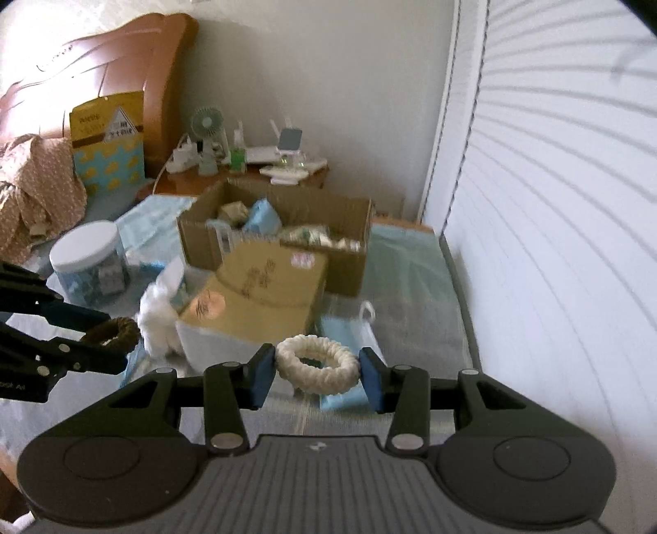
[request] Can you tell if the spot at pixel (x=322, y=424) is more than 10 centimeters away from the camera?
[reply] yes
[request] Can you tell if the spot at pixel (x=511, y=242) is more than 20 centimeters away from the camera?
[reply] yes
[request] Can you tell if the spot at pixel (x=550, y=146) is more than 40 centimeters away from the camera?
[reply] no
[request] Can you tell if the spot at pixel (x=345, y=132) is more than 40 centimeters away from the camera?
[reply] yes
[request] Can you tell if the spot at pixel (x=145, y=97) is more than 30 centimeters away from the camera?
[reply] yes
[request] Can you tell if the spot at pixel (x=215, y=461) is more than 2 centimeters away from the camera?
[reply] yes
